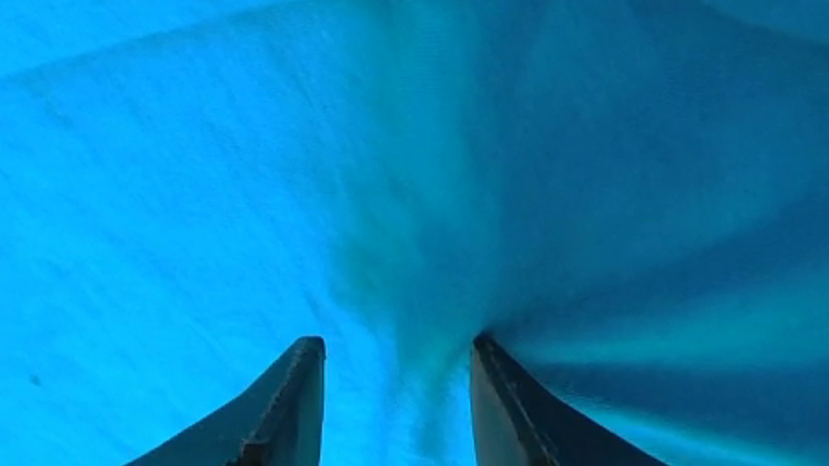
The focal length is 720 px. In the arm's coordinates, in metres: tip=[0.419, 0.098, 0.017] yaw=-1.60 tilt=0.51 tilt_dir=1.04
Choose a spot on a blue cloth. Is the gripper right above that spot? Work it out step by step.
Blue cloth: pixel (187, 94)
Where the gripper would land: (418, 320)
Offset right in the picture ≈ -0.051 m
Offset up in the picture ≈ 0.045 m
Picture right, in the arm's axes = (cos(yaw), sin(yaw)) = (cos(-1.60), sin(-1.60)) = (-0.029, -1.000)
Picture up, in the arm's axes = (-sin(yaw), cos(yaw)) = (1.000, -0.029)
Move = offset right × picture right + offset up × picture up = -0.051 × (-0.029, -1.000) + 0.045 × (1.000, -0.029) = (0.046, 0.050) m
Target = tip + move = (0.419, 0.098) + (0.046, 0.050) = (0.465, 0.148) m
Distance to move = √(0.046² + 0.050²) = 0.068 m
Lined up (within 0.02 m)? 0.068 ≥ 0.02, so no
